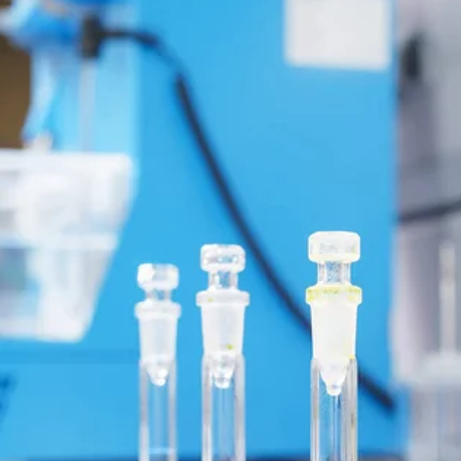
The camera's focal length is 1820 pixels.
<question>Checking: how far is the blue liquid flask seen at column 155, row 460 from my camera right now (m)? Answer in JSON.</question>
<answer>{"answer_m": 0.7}</answer>
<question>which one closer to camera, the spot at column 332, row 430 or the black cable seen at column 220, row 179? Answer in JSON.</question>
<answer>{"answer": "spot at column 332, row 430"}</answer>
<question>What is the depth value of the spot at column 433, row 322 (m)? Answer in JSON.</question>
<answer>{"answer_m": 1.5}</answer>
<question>What depth does the camera see the spot at column 315, row 148 at (m)? Answer in JSON.</question>
<answer>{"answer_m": 1.3}</answer>
<question>How far is the blue liquid flask seen at column 155, row 460 located from the black cable seen at column 220, row 179 (m)? Answer in JSON.</question>
<answer>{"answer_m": 0.7}</answer>
<question>Estimate how far from the lens the spot at column 18, row 322 is. (in m) Answer in JSON.</question>
<answer>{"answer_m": 1.3}</answer>
